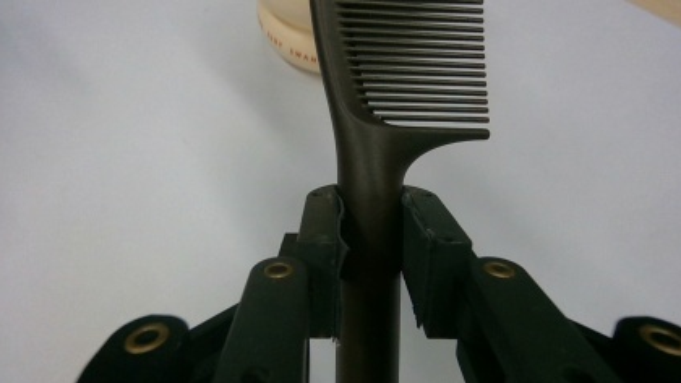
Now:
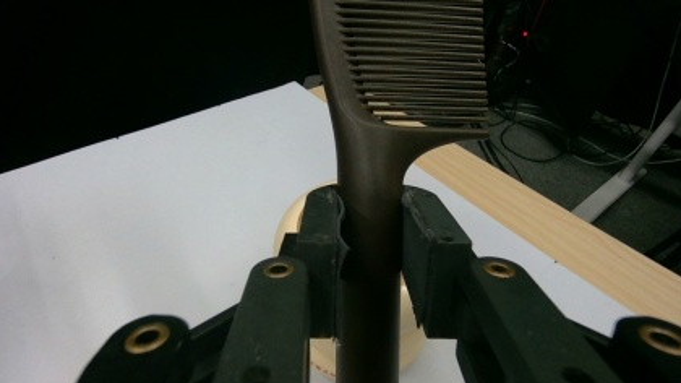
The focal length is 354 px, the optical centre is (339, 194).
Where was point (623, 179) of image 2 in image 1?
out of view
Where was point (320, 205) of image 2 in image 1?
on the gripper
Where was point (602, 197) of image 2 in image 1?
out of view
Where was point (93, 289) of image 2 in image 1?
[56, 22]
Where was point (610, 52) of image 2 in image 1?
out of view
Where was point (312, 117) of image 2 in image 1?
out of view
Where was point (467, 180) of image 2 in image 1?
out of view
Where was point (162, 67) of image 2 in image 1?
out of view
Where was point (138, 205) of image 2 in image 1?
out of view
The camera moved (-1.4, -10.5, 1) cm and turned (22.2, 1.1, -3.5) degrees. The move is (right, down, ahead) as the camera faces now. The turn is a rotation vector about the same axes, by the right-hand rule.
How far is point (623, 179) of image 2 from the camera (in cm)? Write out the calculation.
Same point in image 1: out of view, so can't triangulate
Depth by eye: about 135.3 cm
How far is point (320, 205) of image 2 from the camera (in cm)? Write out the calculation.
Same point in image 1: it moves with the camera, so can't triangulate
Depth by eye: about 9.2 cm
